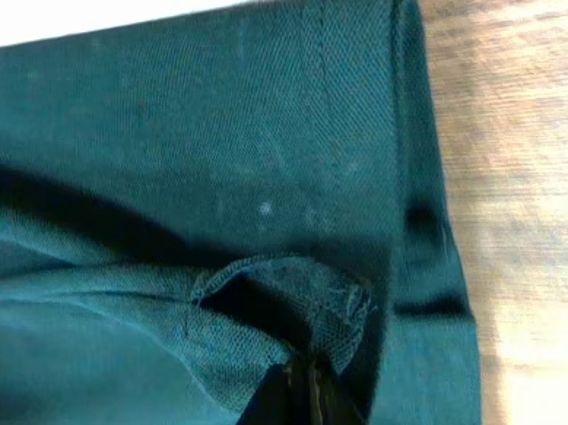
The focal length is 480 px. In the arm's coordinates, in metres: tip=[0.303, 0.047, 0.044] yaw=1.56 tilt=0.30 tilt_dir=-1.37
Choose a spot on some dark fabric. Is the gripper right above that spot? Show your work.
Dark fabric: pixel (76, 168)
Going straight down, the gripper lands at: (337, 283)
Gap right in the picture ≈ -0.087 m
Gap up in the picture ≈ 0.018 m
Picture right, in the arm's axes = (cos(yaw), sin(yaw)) = (cos(1.56), sin(1.56)) = (0.011, 1.000)
Picture up, in the arm's axes = (-sin(yaw), cos(yaw)) = (-1.000, 0.011)
Move = gap right × picture right + gap up × picture up = -0.087 × (0.011, 1.000) + 0.018 × (-1.000, 0.011) = (-0.019, -0.087) m
Target = tip + move = (0.303, 0.047) + (-0.019, -0.087) = (0.284, -0.040) m
Length of the move = √((-0.019)² + (-0.087)²) = 0.089 m
Lined up (within 0.02 m)? 0.089 ≥ 0.02, so no
